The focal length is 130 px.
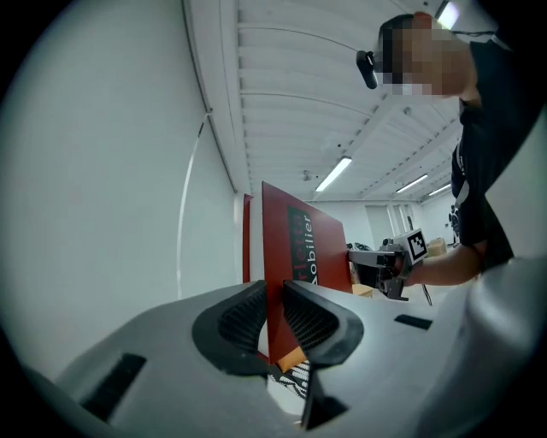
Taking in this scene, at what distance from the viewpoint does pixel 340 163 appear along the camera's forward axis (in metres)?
1.914

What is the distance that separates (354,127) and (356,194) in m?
3.133

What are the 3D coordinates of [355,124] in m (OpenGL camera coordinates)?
(1.284, 1.473, -1.531)

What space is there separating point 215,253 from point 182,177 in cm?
85.3

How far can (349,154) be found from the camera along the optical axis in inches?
80.74

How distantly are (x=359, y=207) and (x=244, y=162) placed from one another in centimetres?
421.1

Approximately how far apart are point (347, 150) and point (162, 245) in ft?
9.455

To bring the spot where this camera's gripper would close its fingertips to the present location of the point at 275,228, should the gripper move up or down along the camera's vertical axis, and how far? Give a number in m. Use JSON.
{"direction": "up", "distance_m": 0.044}

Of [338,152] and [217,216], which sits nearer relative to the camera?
[217,216]

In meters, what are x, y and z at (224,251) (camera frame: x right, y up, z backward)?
(-0.631, -0.429, -1.624)

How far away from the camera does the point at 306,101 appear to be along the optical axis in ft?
4.094

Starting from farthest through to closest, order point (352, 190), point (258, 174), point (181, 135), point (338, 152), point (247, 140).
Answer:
point (352, 190) → point (258, 174) → point (338, 152) → point (247, 140) → point (181, 135)

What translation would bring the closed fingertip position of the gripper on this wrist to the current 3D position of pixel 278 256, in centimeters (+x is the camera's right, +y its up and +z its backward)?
(-0.2, 1.9, -0.9)

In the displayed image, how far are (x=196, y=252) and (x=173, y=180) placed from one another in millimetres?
524

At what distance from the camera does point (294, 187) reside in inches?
136.87

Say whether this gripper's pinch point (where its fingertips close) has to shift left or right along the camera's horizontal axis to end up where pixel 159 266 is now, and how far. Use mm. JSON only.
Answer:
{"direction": "left", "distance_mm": 527}

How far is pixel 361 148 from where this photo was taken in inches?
72.30

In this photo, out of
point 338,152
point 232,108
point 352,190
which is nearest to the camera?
point 232,108

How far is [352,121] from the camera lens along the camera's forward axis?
4.849 feet

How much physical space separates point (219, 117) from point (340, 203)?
420.7 cm

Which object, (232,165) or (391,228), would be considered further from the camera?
(391,228)

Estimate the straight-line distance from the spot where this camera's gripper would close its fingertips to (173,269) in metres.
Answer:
0.733

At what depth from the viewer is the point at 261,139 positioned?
6.058 feet

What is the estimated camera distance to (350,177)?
3044 millimetres

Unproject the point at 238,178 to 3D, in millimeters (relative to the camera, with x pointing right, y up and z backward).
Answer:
(-637, 770, -2313)

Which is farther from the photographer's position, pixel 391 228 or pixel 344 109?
pixel 391 228

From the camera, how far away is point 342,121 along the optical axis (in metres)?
1.500
